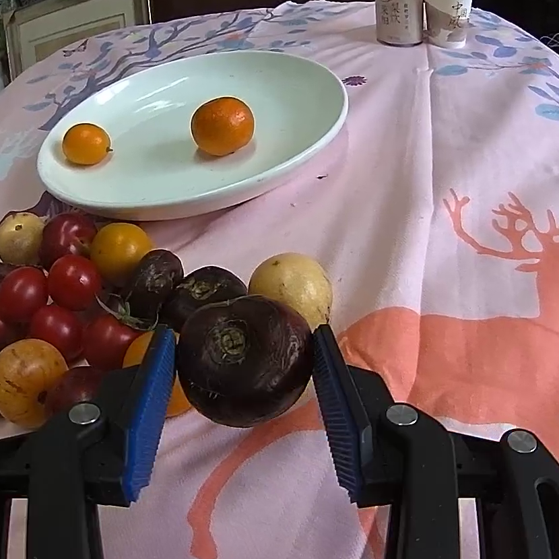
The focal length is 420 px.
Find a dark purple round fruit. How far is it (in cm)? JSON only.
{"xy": [246, 362], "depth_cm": 11.0}
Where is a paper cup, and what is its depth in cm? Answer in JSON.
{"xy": [446, 12], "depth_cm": 42.0}
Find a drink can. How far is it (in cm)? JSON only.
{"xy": [399, 10], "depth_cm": 44.4}
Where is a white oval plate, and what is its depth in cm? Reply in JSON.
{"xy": [176, 184], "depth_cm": 29.5}
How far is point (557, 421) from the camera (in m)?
0.127
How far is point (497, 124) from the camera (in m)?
0.289
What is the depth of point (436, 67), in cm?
40.2
